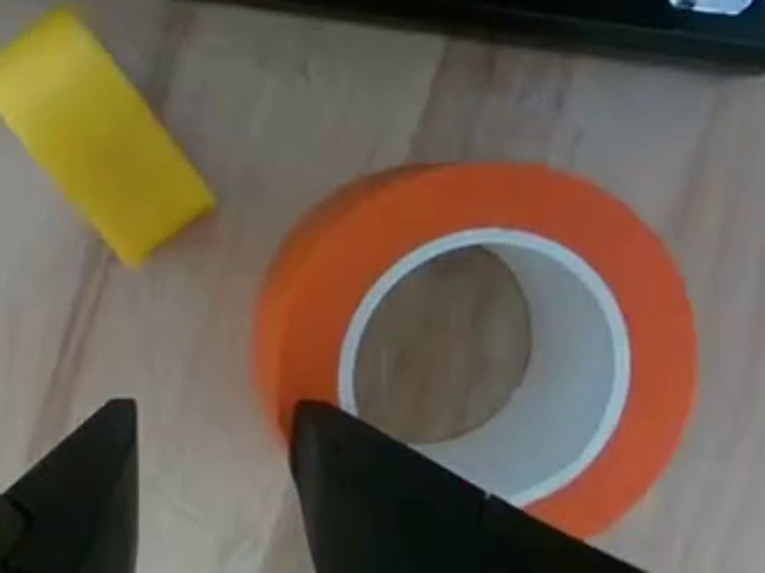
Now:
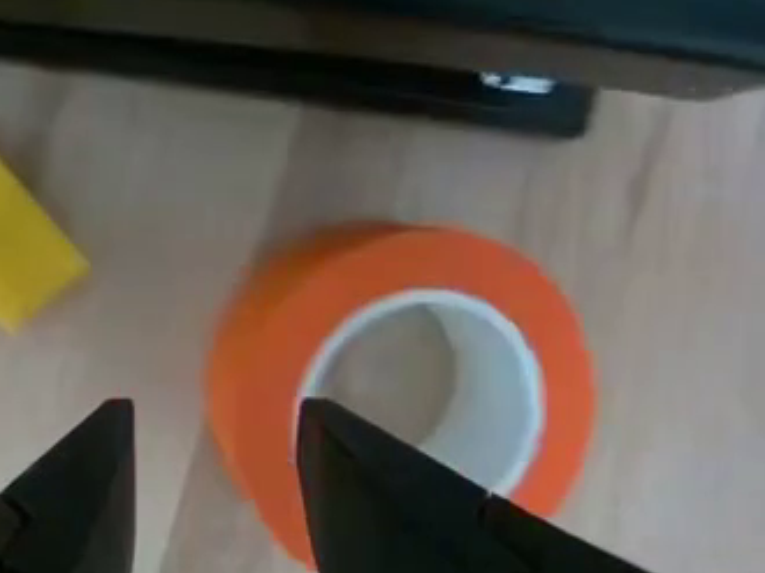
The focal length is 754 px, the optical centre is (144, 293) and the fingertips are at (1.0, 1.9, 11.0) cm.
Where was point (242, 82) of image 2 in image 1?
[386, 5]
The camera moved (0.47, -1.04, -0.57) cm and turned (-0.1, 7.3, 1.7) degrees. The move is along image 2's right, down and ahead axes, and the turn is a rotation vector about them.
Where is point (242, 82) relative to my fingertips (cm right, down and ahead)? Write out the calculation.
Same point in image 1: (386, 5)
Lens distortion: small
Without the rotation = (386, 5) rotated by (0.1, -7.3, -1.7) degrees = (276, 7)
Parallax in y = 7 - 82 = -75 px
Pixels from centre = 7 - 293 = -286 px
Depth = (focal length * move down - pixels from centre * move ahead) / parallax = (754 * (-1.04) - (-286) * (-0.57)) / (-75) = (-784.16 - 163.02) / (-75) = -947.18 / (-75) = 12.6 cm
Right of the camera = (x - centre x) * depth / focal length = (242 - 144) * 12.6 / 754 = 1.6 cm
Down from the camera = (y - centre y) * depth / focal length = (82 - 293) * 12.6 / 754 = -3.5 cm
From the fingertips = (right, down, depth) - fingertips = (1.6, -3.5, 12.6) - (1.0, 1.9, 11.0) = (0.6, -5.4, 1.6) cm
Between the fingers? no
